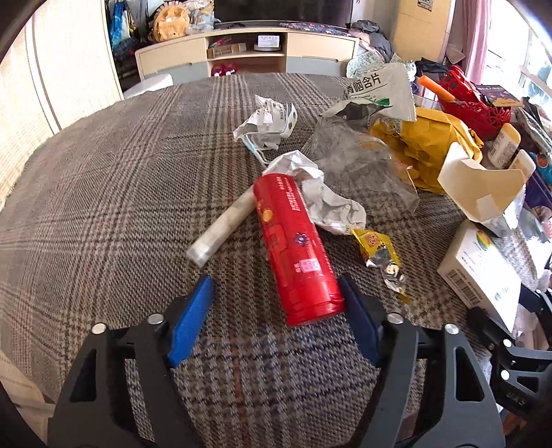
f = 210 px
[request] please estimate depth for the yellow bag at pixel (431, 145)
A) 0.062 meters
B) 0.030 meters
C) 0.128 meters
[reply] C)
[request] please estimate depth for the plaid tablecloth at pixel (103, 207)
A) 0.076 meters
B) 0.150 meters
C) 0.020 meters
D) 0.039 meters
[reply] B)
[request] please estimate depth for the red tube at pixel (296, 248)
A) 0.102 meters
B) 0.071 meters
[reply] A)
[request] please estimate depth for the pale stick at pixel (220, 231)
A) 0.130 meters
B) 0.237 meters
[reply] A)
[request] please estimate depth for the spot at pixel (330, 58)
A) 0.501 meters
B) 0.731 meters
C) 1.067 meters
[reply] C)
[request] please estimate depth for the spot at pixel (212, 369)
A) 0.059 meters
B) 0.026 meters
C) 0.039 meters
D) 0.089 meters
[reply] D)
